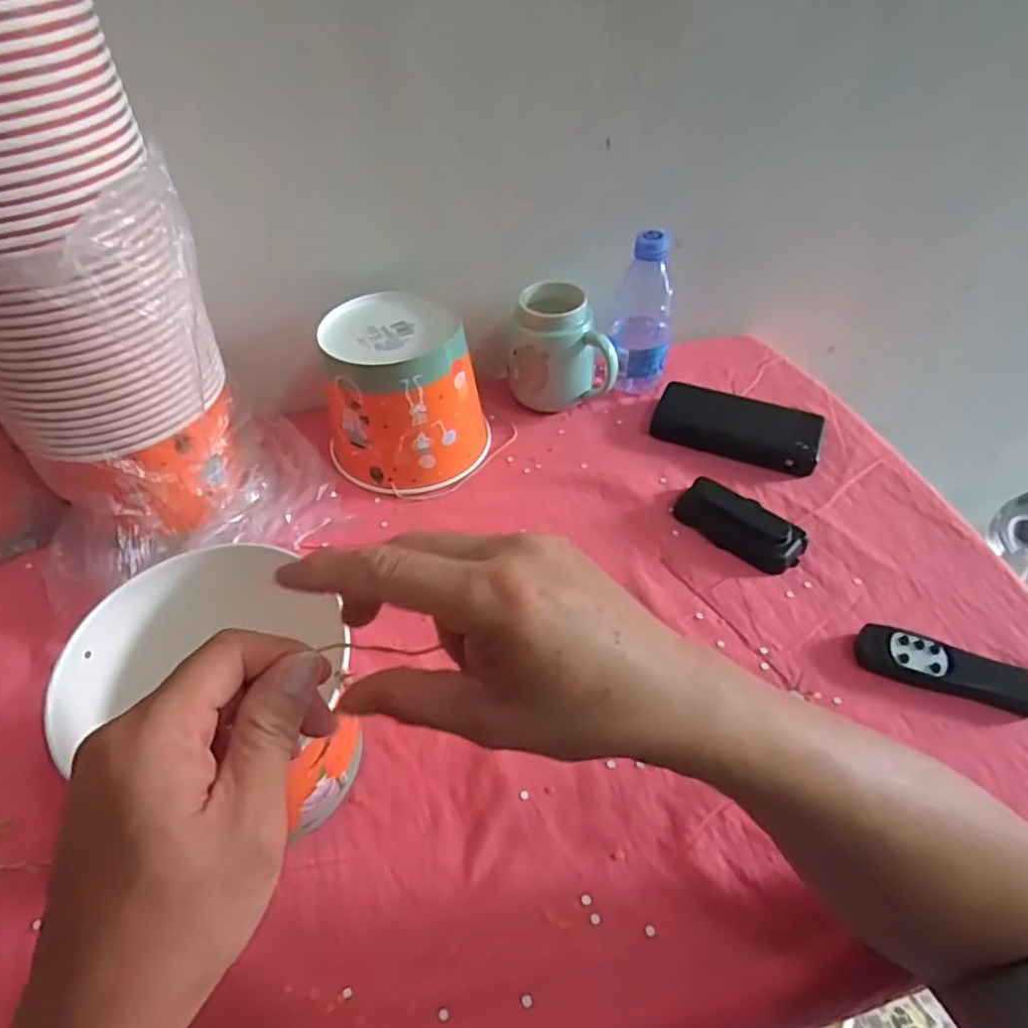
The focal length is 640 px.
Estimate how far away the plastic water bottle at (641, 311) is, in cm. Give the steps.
Opposite edges: (645, 230), (636, 394)
Real size ≈ 16.9 cm
Size in the image = √((645 − 636)² + (394 − 230)²) = 164 px
Distance from the camera = focal length × real size ÷ size in the image = 640 × 16.9 ÷ 164 = 66.0 cm
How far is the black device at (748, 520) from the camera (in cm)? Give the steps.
Opposite edges: (679, 495), (799, 561)
Real size ≈ 11.8 cm
Size in the image = √((799 − 679)² + (561 − 495)²) = 137 px
Distance from the camera = focal length × real size ÷ size in the image = 640 × 11.8 ÷ 137 = 55.1 cm
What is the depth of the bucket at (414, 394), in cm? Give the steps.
Opposite edges: (400, 291), (400, 497)
Real size ≈ 19.6 cm
Size in the image = 497 − 291 = 206 px
Distance from the camera = focal length × real size ÷ size in the image = 640 × 19.6 ÷ 206 = 60.9 cm
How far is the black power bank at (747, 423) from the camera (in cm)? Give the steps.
Opposite edges: (654, 409), (821, 449)
Real size ≈ 16.7 cm
Size in the image = √((821 − 654)² + (449 − 409)²) = 172 px
Distance from the camera = focal length × real size ÷ size in the image = 640 × 16.7 ÷ 172 = 62.1 cm
